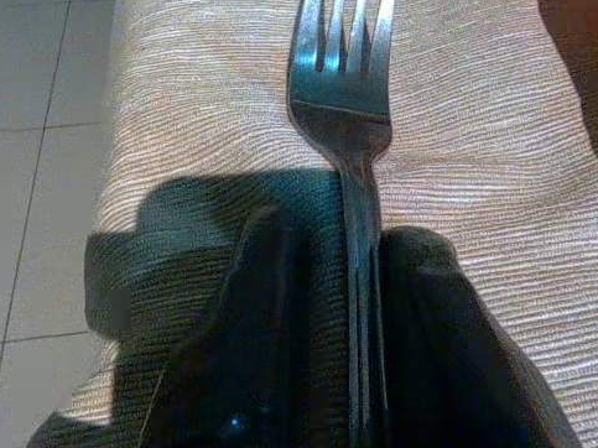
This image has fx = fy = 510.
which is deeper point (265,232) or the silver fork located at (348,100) The silver fork located at (348,100).
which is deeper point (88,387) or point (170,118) Point (170,118).
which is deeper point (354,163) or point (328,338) Point (354,163).
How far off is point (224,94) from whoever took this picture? About 129 mm.
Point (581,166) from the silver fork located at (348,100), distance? About 59 mm.
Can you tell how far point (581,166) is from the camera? About 117 mm.
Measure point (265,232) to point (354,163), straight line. About 38 mm.
